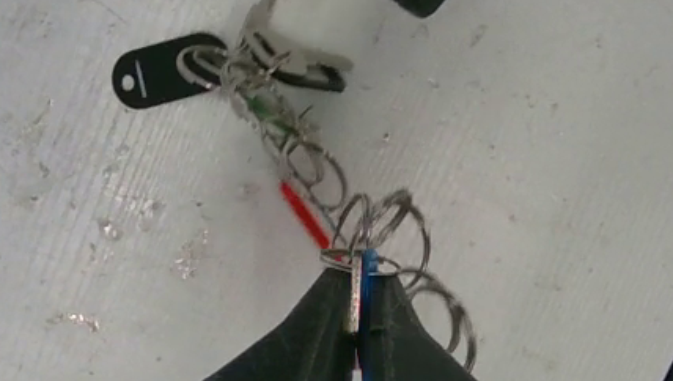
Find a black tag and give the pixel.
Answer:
(164, 71)

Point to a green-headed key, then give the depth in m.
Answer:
[269, 114], 0.273 m

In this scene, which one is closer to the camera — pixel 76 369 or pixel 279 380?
pixel 279 380

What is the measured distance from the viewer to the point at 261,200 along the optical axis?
0.278 metres

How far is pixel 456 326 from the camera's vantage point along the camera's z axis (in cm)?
29.5

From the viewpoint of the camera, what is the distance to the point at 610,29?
0.285 metres

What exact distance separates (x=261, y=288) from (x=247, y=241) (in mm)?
21

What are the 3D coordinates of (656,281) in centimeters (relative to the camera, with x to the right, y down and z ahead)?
(14.9, 4.2, 30.4)

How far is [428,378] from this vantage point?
0.280 ft

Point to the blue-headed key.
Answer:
[367, 295]

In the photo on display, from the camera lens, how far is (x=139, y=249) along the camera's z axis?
275mm

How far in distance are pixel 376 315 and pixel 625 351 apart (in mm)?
238

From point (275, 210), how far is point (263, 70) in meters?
0.056

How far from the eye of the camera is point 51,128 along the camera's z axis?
0.869 feet

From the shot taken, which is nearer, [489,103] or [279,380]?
[279,380]

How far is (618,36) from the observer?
0.938 feet

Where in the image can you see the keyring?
[301,216]

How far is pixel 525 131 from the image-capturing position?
0.287 meters

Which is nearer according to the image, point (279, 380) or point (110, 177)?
point (279, 380)

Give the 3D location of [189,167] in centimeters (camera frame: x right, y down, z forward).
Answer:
(-5.7, -0.9, 27.3)

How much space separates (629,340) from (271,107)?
0.195 meters
